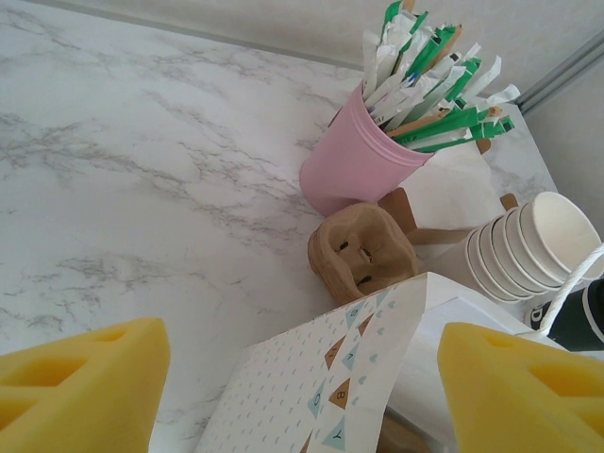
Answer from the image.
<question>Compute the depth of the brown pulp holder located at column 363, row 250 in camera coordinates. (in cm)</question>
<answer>Approximately 43 cm.</answer>
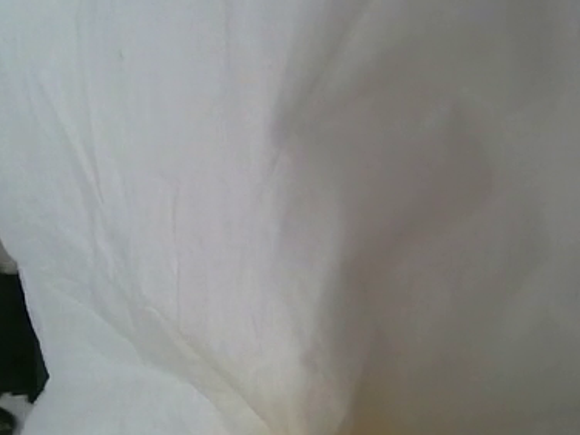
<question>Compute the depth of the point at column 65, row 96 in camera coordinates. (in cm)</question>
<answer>Approximately 11 cm.</answer>
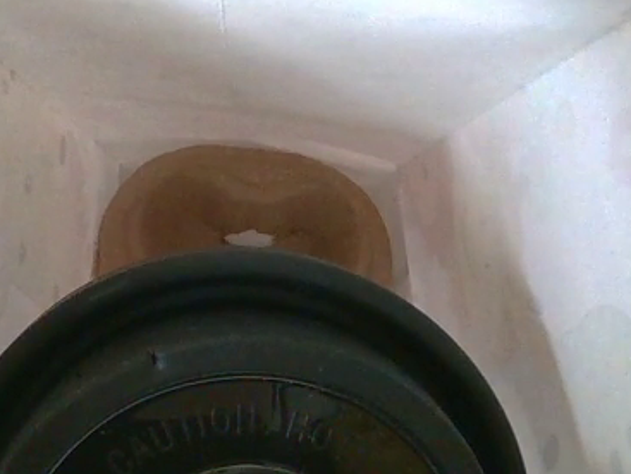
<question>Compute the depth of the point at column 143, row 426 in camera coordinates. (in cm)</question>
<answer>Approximately 8 cm.</answer>
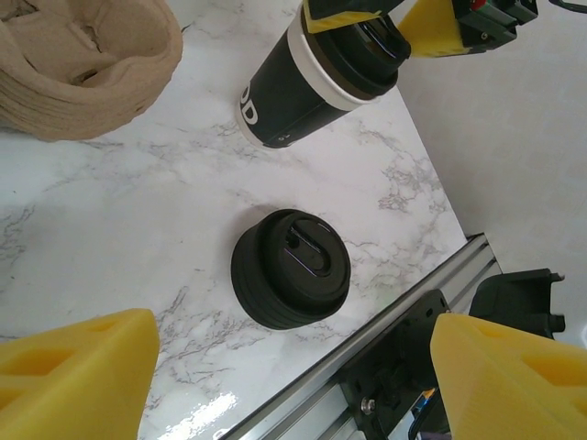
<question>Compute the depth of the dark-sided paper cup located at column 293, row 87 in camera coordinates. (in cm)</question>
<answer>Approximately 26 cm.</answer>
